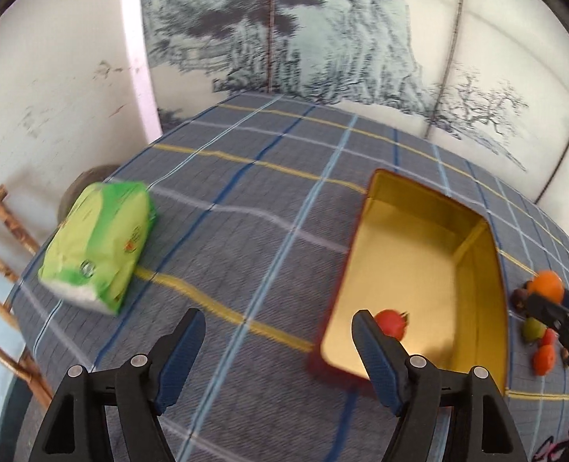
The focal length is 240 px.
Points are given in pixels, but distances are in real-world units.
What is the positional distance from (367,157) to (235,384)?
378mm

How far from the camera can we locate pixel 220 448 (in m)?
0.11

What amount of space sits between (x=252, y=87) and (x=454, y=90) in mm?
602

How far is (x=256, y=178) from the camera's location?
0.31m

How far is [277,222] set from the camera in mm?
250

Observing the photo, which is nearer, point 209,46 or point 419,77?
point 419,77

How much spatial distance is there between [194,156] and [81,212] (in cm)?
20.9

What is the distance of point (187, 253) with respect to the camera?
20.8 centimetres

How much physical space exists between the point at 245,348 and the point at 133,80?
1035 mm

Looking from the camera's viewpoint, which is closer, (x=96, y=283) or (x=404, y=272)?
(x=96, y=283)

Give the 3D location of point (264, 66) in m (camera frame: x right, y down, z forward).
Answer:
(-0.055, -0.491, 0.589)

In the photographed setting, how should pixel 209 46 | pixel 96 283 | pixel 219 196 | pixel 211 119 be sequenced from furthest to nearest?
pixel 209 46
pixel 211 119
pixel 219 196
pixel 96 283

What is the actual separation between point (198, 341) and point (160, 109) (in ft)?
3.25

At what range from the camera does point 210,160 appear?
0.34 m

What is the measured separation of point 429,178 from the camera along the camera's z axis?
1.196ft

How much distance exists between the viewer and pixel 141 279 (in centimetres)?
20.1

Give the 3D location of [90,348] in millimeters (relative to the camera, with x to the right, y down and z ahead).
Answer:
(-173, 101, 141)

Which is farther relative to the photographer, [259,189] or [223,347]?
[259,189]

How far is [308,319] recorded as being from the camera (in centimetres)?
19.2

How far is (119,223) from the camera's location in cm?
18.3

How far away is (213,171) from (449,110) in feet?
2.15

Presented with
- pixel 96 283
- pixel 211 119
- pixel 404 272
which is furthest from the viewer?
pixel 211 119

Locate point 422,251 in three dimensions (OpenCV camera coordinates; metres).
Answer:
(0.163, 0.021, 0.250)
